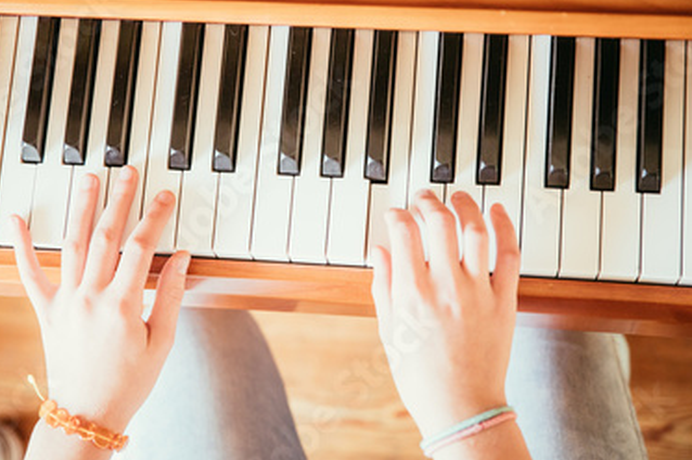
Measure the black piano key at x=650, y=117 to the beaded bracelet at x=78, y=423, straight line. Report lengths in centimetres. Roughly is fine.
Straight line: 38 cm.
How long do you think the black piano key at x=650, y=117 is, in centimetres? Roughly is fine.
Around 9 cm long.
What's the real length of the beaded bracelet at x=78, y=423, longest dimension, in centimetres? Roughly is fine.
I'd put the beaded bracelet at x=78, y=423 at 7 cm.
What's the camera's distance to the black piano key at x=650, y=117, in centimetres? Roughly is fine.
The black piano key at x=650, y=117 sits about 57 cm away.
